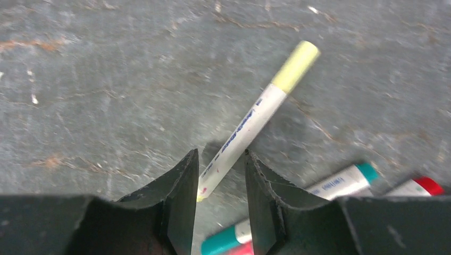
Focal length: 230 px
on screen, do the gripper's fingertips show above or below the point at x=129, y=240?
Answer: The gripper's fingertips appear above the point at x=129, y=240 in the frame.
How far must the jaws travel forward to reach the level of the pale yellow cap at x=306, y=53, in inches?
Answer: Close to 1.5 in.
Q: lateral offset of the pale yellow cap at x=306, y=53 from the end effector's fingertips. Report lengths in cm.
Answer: Should be 5.0 cm right.
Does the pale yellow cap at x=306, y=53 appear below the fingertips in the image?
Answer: No.
